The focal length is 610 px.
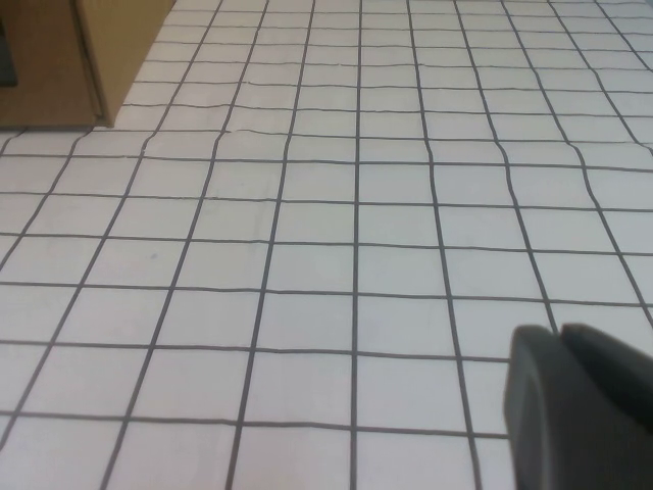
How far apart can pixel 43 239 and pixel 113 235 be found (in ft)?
0.128

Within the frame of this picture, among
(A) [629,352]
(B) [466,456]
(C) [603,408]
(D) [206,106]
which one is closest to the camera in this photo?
(C) [603,408]

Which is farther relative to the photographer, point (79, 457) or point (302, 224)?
point (302, 224)

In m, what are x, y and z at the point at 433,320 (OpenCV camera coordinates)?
(0.057, 0.033, 0.303)

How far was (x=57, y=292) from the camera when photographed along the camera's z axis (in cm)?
32.2

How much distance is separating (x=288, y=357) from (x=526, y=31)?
17.15 inches

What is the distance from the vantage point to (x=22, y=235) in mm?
358

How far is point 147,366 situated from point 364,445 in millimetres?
106

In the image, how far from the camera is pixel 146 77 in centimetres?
51.3

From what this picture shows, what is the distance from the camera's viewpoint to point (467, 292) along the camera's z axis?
0.317 metres

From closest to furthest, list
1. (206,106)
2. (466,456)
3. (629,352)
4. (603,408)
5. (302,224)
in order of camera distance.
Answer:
(603,408) < (629,352) < (466,456) < (302,224) < (206,106)

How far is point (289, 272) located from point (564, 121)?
24.8cm

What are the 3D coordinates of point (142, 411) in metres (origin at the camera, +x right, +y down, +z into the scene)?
(-0.075, 0.069, 0.266)

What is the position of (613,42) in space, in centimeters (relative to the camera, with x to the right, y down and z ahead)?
(26.2, -18.7, 55.2)

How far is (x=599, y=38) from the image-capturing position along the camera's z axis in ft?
1.833

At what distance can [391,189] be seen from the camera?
38.8cm

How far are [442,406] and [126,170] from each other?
0.847ft

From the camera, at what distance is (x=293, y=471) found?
24.4 cm

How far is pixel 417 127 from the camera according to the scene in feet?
1.461

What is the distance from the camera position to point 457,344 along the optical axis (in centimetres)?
29.1

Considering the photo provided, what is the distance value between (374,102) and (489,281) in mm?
205

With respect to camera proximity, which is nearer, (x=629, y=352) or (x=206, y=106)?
(x=629, y=352)
